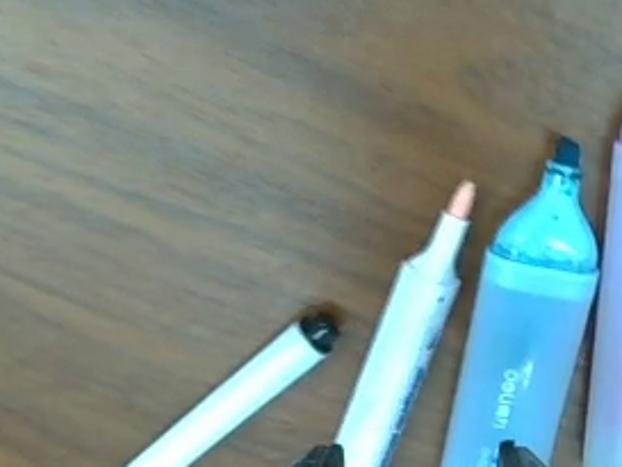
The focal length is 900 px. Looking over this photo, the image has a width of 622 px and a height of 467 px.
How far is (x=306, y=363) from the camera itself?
7.84 inches

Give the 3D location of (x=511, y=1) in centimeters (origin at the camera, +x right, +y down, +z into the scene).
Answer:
(4.0, -4.5, 18.0)

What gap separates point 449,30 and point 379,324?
0.064m

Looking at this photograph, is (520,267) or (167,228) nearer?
(520,267)

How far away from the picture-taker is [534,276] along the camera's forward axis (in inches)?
7.04

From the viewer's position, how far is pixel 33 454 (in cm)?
22.0

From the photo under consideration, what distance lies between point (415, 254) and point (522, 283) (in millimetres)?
26

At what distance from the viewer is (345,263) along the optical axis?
19.7cm

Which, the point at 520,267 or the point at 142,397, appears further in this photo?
the point at 142,397

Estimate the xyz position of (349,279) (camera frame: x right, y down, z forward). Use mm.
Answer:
(9, 10, 198)

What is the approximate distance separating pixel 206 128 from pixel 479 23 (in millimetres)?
60

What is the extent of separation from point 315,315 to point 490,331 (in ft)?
0.131

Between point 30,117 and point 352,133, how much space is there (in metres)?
0.067

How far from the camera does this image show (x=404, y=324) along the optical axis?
193 millimetres

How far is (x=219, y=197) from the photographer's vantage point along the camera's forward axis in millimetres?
198

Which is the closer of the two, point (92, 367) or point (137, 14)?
point (137, 14)

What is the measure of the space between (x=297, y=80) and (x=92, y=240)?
0.057m

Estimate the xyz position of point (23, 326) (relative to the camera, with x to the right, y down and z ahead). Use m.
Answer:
(-0.065, 0.022, 0.212)

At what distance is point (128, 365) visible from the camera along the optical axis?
0.691ft

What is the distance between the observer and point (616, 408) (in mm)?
184

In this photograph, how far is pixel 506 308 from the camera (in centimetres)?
18.1
